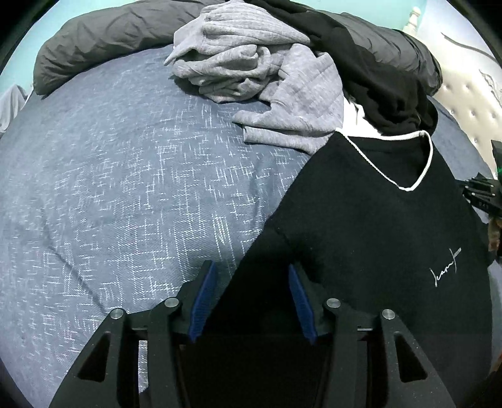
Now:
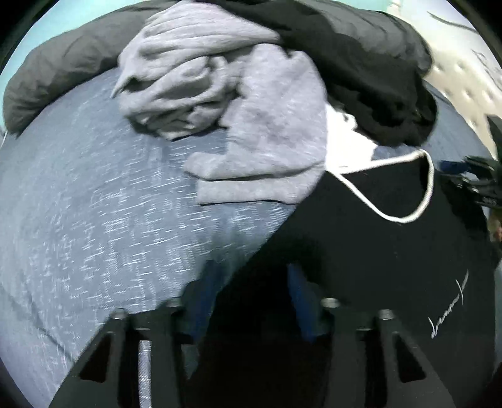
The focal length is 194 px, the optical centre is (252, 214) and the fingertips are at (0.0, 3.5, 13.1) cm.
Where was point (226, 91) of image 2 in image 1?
[267, 74]
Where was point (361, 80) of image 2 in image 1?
[370, 80]
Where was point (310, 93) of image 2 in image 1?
[331, 83]
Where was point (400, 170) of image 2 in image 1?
[402, 146]
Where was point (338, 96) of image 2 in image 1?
[351, 90]
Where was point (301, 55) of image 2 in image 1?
[326, 55]
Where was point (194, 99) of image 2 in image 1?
[246, 73]
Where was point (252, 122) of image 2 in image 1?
[290, 94]
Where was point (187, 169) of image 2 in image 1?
[236, 119]
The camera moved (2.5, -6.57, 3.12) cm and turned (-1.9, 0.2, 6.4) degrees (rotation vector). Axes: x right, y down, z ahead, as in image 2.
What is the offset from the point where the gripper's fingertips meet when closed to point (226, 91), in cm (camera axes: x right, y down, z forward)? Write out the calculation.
Match in image 1: (267, 74)
Lens distortion: too large to triangulate
Depth ≈ 16.2 cm
Right of the camera ≈ -2.6 cm
Down from the camera ≈ -12.1 cm
From the fingertips = (right, down, depth) - fingertips = (-2.6, -12.1, 16.2) - (0.0, 3.5, 13.1) = (-2.6, -15.6, 3.1) cm
If I closed now, would that point be between the fingertips? no
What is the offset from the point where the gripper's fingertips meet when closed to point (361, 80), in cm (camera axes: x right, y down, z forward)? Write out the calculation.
Match in image 1: (370, 80)
Lens distortion: too large to triangulate
Depth ≈ 14.3 cm
Right of the camera ≈ 11.4 cm
Down from the camera ≈ -14.0 cm
From the fingertips = (right, down, depth) - fingertips = (11.4, -14.0, 14.3) - (0.0, 3.5, 13.1) = (11.4, -17.5, 1.2) cm
If I closed now, would that point be between the fingertips? no
